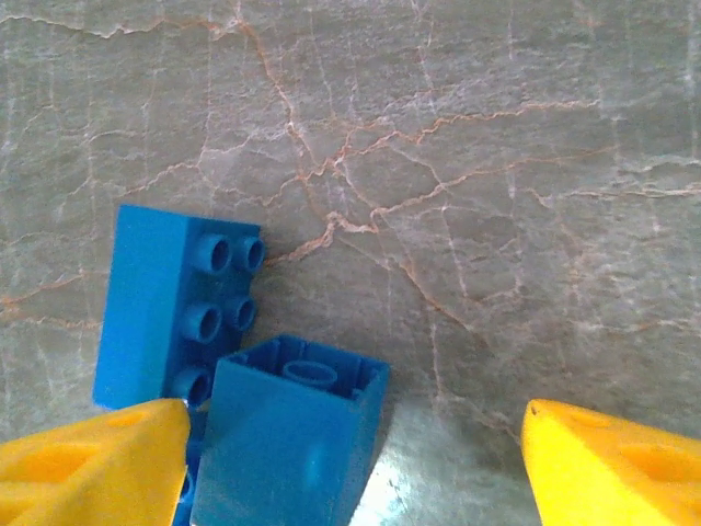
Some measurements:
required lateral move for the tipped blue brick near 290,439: left
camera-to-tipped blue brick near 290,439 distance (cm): 8.4
